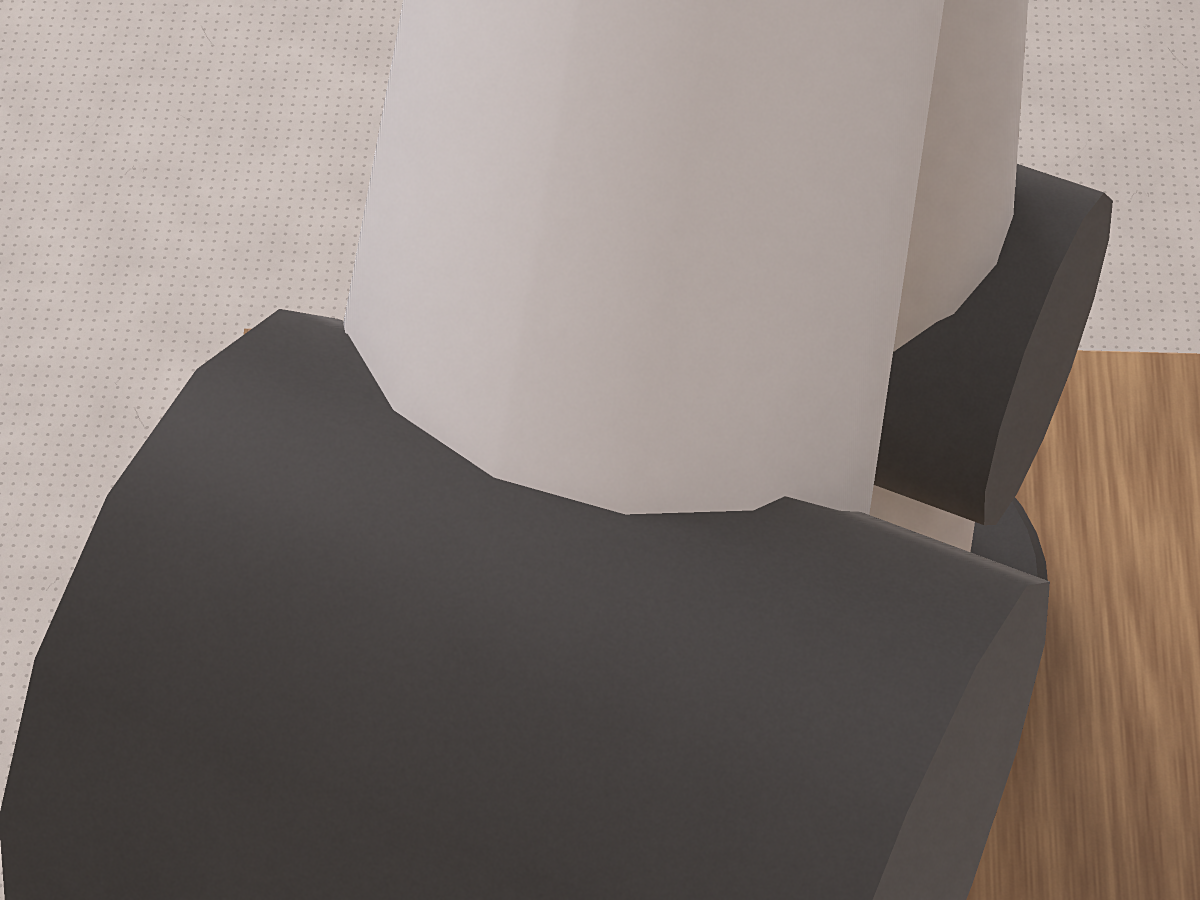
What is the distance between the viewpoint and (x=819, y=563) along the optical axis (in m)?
0.39

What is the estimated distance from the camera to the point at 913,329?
2.735 ft

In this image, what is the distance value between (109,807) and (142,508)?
0.130 feet

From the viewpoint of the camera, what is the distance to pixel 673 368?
0.40 meters

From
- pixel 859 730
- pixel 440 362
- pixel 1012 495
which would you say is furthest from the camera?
pixel 1012 495

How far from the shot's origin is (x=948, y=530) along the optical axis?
0.94 metres

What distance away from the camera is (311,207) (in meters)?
2.23

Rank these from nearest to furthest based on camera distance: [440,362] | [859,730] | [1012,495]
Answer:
1. [859,730]
2. [440,362]
3. [1012,495]

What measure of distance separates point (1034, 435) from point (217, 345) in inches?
51.88

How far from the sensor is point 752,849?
365 millimetres

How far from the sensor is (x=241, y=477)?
395mm

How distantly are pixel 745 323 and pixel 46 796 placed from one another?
0.11 meters

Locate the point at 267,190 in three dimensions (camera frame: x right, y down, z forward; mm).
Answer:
(-252, -197, 2243)

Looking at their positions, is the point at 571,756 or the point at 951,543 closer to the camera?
the point at 571,756

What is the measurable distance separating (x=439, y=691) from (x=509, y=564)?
20mm

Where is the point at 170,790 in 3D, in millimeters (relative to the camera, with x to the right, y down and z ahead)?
(-56, 45, 387)

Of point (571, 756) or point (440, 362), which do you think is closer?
point (571, 756)

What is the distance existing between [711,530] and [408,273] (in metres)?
0.06

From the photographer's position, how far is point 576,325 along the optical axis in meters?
0.40

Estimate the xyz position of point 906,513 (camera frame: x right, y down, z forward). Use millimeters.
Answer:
(95, 20, 918)

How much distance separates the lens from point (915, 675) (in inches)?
14.75

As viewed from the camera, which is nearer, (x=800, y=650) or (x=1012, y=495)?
(x=800, y=650)

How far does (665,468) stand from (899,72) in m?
0.07
